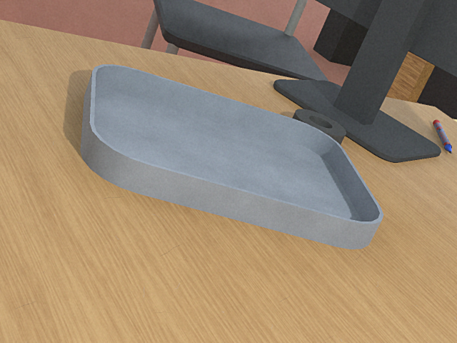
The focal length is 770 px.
[request] Pixel (383, 53) and pixel (143, 12): distance in mm?
[reply] 2817
[request] How long would a straight line from the monitor at (379, 70) to the tray at (225, 156) be in mm?
[reply] 343
[request] From where this photo was taken, how far away is pixel (238, 87) in mm?
[reply] 1022
